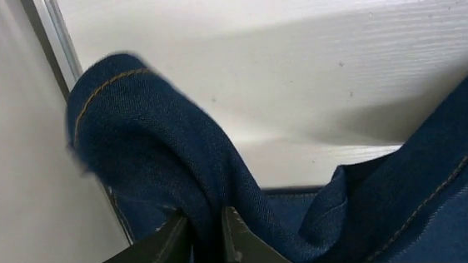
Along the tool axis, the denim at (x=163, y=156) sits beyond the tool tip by 0.011 m.
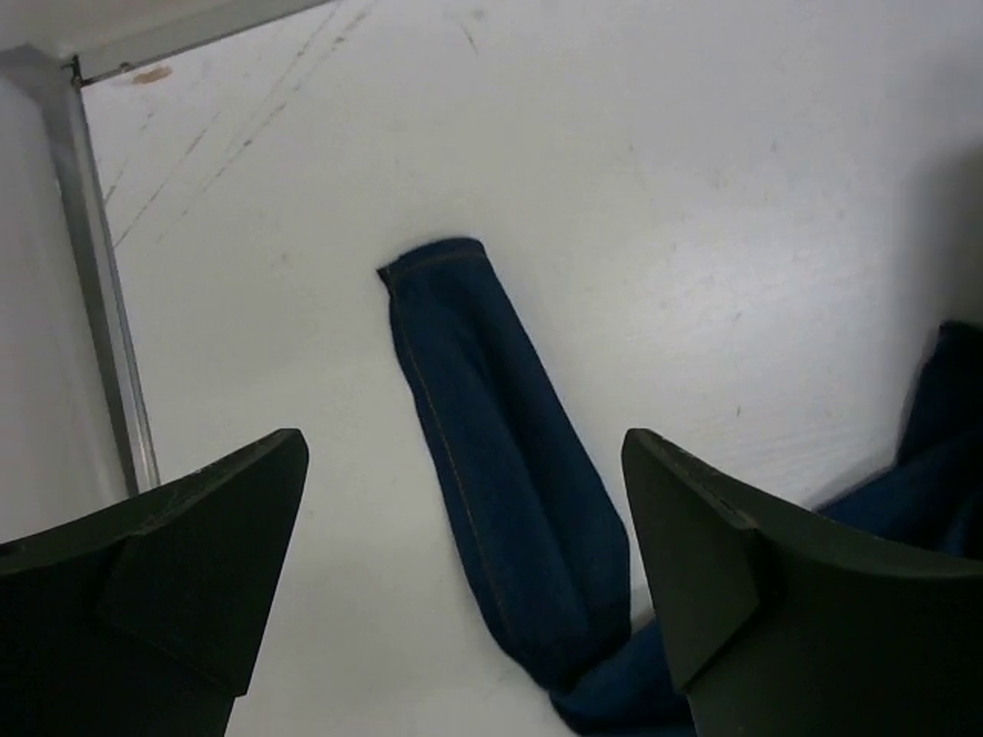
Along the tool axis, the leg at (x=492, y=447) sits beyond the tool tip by 0.127 m.
